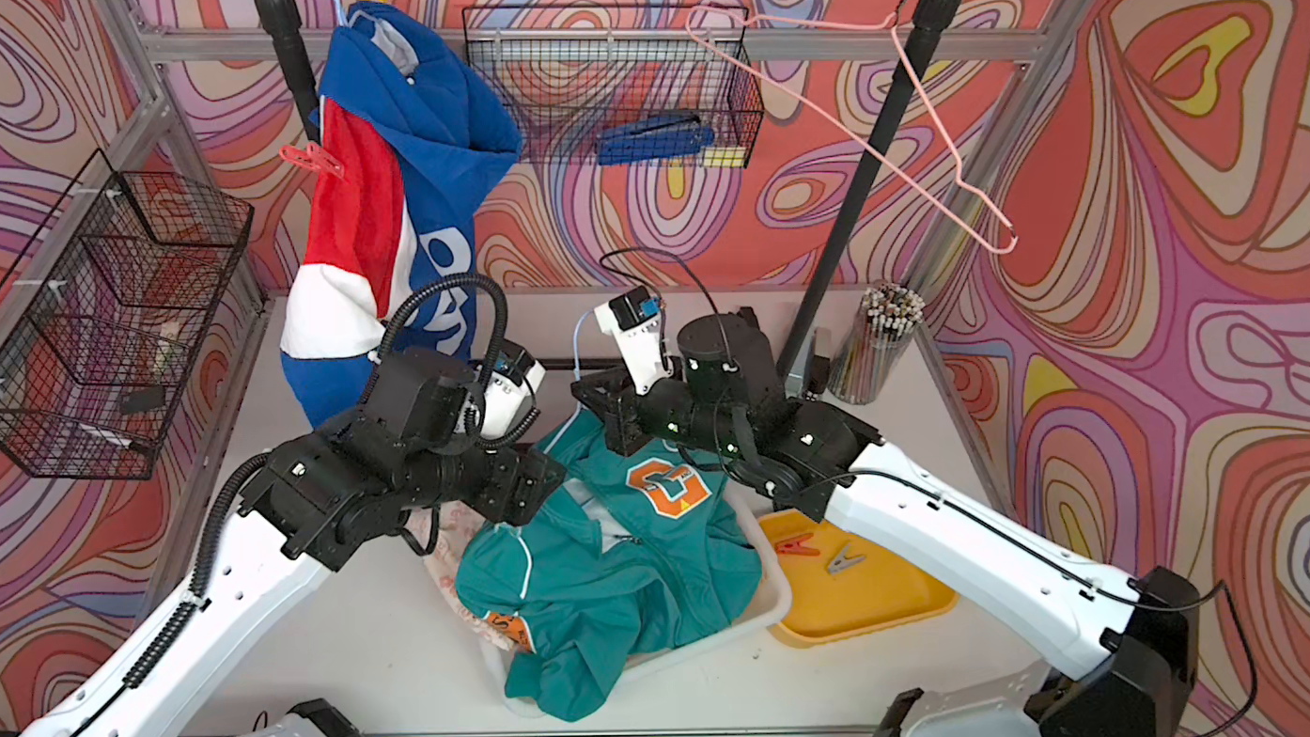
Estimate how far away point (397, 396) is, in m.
0.486
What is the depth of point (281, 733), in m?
0.613
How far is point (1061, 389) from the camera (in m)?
0.909
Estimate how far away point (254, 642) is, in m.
0.436
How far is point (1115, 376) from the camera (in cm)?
81.5
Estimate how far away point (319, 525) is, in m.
0.433
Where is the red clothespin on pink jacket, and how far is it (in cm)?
(794, 546), 91.6 cm
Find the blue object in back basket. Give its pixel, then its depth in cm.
(666, 134), 92.1 cm
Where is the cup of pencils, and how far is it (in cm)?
(888, 316), 94.7 cm
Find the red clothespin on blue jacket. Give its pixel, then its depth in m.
(313, 159), 0.543 m
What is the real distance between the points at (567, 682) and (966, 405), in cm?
82.9
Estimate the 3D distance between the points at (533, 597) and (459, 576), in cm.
8.2
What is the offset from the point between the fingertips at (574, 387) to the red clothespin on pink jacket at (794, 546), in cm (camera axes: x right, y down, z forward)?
29.8, 21.9, 19.6
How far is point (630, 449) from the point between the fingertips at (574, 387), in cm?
10.9
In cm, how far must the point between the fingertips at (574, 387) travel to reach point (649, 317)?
13.7
